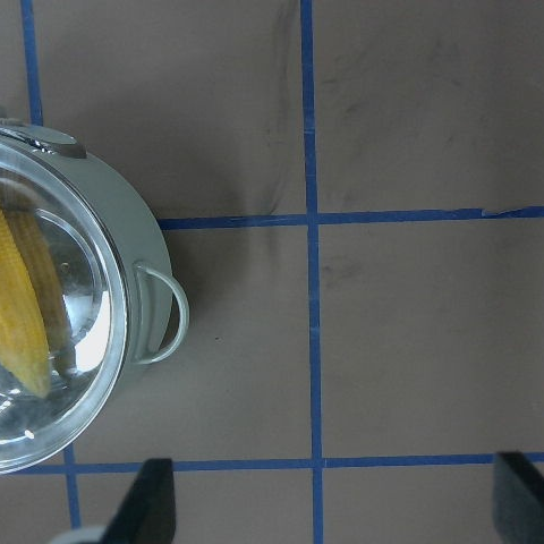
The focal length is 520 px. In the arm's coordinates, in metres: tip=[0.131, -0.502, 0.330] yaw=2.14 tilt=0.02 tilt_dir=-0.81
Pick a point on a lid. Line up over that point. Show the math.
Lid: pixel (27, 297)
Going straight down, the gripper lands at: (312, 300)
Offset right in the image ~ -0.224 m
Offset up in the image ~ 0.017 m
Image right, in the arm's axes = (cos(yaw), sin(yaw)) = (cos(2.14), sin(2.14)) = (-0.539, 0.842)
Image up, in the arm's axes = (-sin(yaw), cos(yaw)) = (-0.842, -0.539)
Move = offset right * image right + offset up * image up = -0.224 * (-0.539, 0.842) + 0.017 * (-0.842, -0.539) = (0.106, -0.198) m
Target = tip + move = (0.131, -0.502) + (0.106, -0.198) = (0.237, -0.700) m
Distance to move = sqrt(0.106**2 + (-0.198)**2) = 0.225 m
Lined up to begin with (within 0.02 m)? 0.225 >= 0.02, so no
